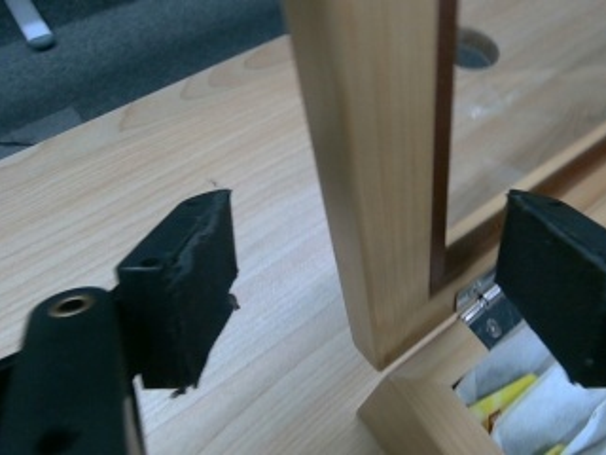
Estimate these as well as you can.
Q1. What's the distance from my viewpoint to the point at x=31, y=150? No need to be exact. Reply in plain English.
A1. Maybe 0.24 m.

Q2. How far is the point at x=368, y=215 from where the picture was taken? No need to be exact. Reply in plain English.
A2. Around 0.07 m.

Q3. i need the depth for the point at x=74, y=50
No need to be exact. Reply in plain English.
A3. Depth: 1.30 m.

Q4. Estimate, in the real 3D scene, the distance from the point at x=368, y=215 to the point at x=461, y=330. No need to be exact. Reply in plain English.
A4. Somewhere around 0.06 m.

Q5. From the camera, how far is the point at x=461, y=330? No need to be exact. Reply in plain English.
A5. The depth is 0.11 m.

